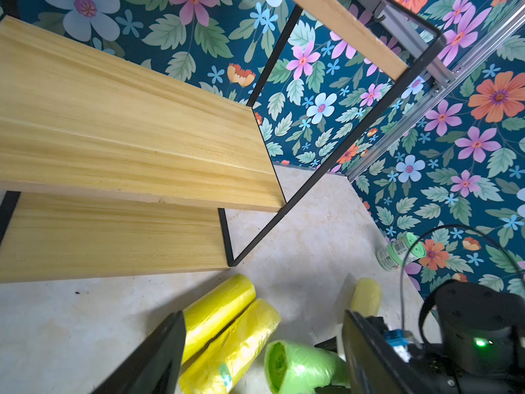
**Which way do you shift the gripper sideways to narrow the gap between it and the green roll @ (301, 368)?**
Right.

**If we want the gripper farther from the teal sticker @ (224, 372), do we nudge it right or left?**
Right.

**Does 4 cm of forward motion undershoot the green roll @ (301, 368), in terms of where the gripper's fingertips end up? (Y/N)**
Y.

